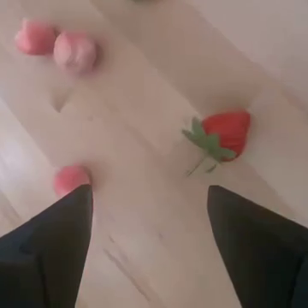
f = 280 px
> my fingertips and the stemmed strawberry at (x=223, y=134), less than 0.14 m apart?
Yes
